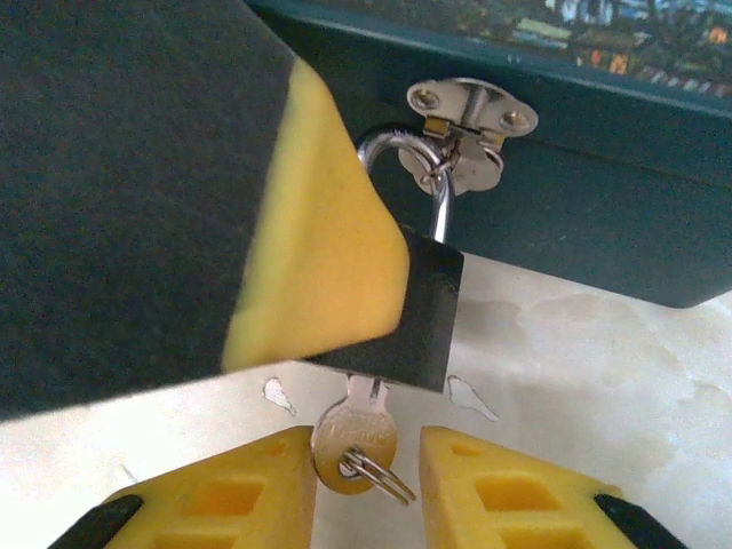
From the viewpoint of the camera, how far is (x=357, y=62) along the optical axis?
0.269 ft

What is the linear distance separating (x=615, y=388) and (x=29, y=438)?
0.16 metres

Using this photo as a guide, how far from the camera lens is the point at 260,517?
0.06 m

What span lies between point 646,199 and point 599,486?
2.36 inches

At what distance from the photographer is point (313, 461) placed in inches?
3.30

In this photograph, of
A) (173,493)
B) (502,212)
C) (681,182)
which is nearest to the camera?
(173,493)

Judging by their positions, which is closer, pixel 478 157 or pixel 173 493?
pixel 173 493

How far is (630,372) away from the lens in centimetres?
12.7

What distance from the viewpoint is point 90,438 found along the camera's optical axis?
0.399 ft

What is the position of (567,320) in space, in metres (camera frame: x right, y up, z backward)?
(0.059, -0.012, -0.132)

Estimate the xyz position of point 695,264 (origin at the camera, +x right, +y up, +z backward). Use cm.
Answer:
(8.1, 0.4, -10.9)

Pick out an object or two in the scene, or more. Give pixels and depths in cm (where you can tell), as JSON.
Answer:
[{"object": "key", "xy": [355, 435], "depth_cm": 8.5}, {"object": "padlock", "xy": [431, 308]}]

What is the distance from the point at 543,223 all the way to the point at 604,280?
33 millimetres

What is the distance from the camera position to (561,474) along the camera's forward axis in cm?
7.0

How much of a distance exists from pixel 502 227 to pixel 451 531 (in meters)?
0.08

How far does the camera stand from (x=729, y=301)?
0.13 metres

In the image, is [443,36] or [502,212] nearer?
[443,36]

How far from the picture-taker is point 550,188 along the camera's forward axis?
100 millimetres
